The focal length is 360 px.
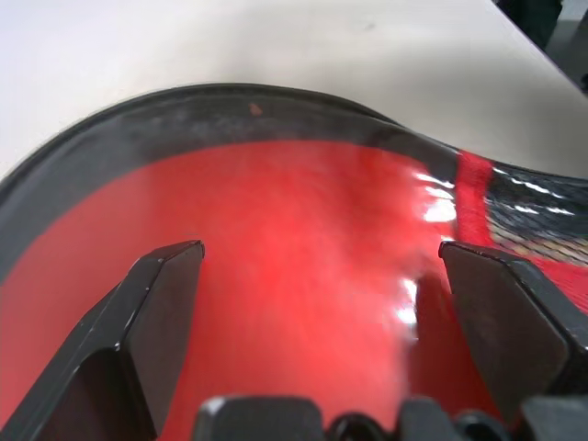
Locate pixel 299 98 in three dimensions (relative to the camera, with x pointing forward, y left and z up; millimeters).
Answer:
(154, -3, 52)

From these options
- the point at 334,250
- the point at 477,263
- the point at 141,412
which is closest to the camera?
the point at 141,412

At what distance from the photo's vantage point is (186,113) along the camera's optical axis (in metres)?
0.149

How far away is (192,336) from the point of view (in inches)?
3.90

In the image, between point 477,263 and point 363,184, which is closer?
point 477,263

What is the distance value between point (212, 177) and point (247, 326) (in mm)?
59

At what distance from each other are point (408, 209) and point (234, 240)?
0.195ft

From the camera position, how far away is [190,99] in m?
0.151

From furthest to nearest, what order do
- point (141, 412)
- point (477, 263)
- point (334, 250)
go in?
point (334, 250) > point (477, 263) > point (141, 412)

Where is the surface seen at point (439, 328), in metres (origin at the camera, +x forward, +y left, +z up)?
(0.097, -0.039, -0.029)

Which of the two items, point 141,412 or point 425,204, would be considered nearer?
point 141,412

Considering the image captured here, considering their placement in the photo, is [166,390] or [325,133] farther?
[325,133]

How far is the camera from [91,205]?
0.406 ft

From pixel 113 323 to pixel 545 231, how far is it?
4.79 inches

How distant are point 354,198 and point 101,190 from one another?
8.9 cm

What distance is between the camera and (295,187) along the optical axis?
0.434 ft

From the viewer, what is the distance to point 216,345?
97 mm

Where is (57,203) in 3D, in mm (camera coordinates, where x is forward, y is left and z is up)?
(122, 80, 6)

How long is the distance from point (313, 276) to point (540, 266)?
0.218 feet

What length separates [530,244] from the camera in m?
0.111

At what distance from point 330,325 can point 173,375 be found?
0.143 ft

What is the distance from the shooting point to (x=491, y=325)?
77 mm

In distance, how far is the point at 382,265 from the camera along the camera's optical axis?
0.112 metres
